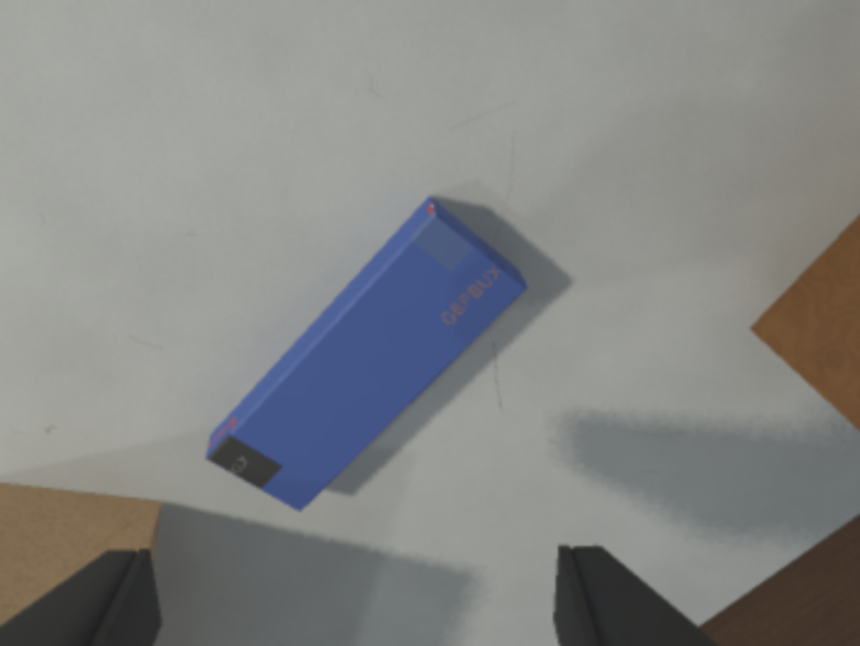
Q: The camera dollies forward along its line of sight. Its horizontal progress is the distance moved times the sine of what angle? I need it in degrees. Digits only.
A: 31
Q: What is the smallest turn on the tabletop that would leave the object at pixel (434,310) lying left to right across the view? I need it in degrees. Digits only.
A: 47
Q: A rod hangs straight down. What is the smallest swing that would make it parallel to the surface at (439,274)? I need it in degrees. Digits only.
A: 90
